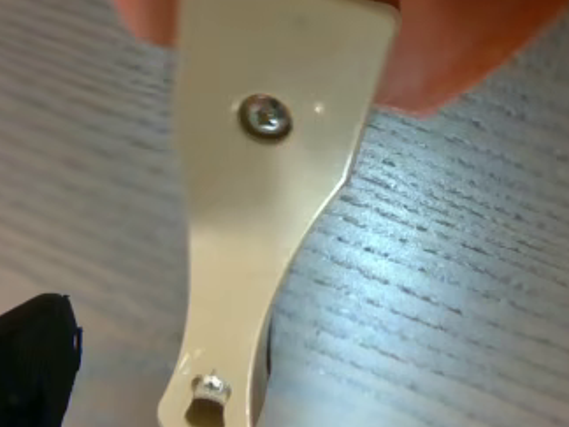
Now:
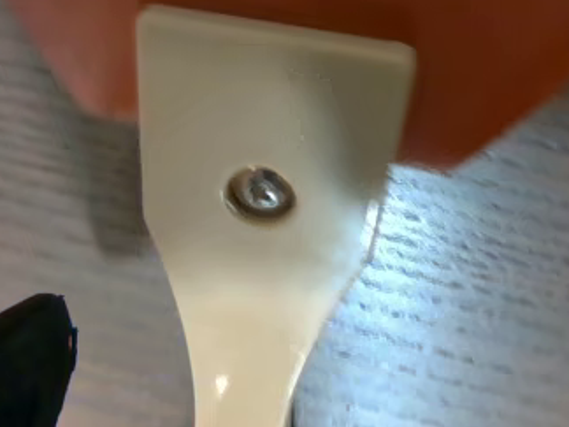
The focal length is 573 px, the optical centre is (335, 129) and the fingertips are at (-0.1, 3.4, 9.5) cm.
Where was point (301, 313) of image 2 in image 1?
[282, 239]
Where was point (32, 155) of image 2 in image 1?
[79, 74]
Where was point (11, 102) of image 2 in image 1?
[70, 27]
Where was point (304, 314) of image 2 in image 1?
[284, 240]
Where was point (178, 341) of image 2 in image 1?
[181, 254]
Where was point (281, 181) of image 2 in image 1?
[283, 109]
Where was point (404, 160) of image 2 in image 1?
[382, 104]
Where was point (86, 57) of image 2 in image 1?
out of view
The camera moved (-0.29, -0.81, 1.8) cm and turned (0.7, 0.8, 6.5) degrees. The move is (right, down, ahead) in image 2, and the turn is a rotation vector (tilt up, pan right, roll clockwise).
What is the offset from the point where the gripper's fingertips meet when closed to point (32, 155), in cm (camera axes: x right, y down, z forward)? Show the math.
Match in image 1: (79, 74)
Lens distortion: small
Corrected for the turn = (79, 74) rotated by (-0.7, -0.8, -6.5) degrees = (65, 111)
Disparity in y = 111 - 155 = -44 px
Pixels from centre = 111 - 129 = -18 px
Depth = (focal length * move down - pixels from centre * move ahead) / disparity = (573 * (-0.81) - (-18) * 1.8) / (-44) = (-464.13 - (-32.4)) / (-44) = -431.73 / (-44) = 9.8 cm
Right of the camera = (x - centre x) * depth / focal length = (32 - 335) * 9.8 / 573 = -5.2 cm
Down from the camera = (y - centre y) * depth / focal length = (155 - 129) * 9.8 / 573 = 0.4 cm
From the fingertips = (right, down, depth) - fingertips = (-5.2, 0.4, 9.8) - (-0.1, 3.4, 9.5) = (-5.1, -3.0, 0.3) cm
Is that point where the fingertips would close? no
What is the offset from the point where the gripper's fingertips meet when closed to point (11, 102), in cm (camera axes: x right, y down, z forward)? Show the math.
Match in image 1: (70, 27)
Lens distortion: small
Corrected for the turn = (70, 27) rotated by (-0.7, -0.8, -6.5) degrees = (51, 65)
Disparity in x = 51 - 11 = 40 px
Pixels from centre = 51 - 335 = -284 px
Depth = (focal length * move right - pixels from centre * move ahead) / disparity = (573 * (-0.29) - (-284) * 1.8) / 40 = (-166.17 - (-511.2)) / 40 = 345.03 / 40 = 8.6 cm
Right of the camera = (x - centre x) * depth / focal length = (11 - 335) * 8.6 / 573 = -4.9 cm
Down from the camera = (y - centre y) * depth / focal length = (102 - 129) * 8.6 / 573 = -0.4 cm
From the fingertips = (right, down, depth) - fingertips = (-4.9, -0.4, 8.6) - (-0.1, 3.4, 9.5) = (-4.8, -3.8, -0.9) cm
Is that point where the fingertips would close? no
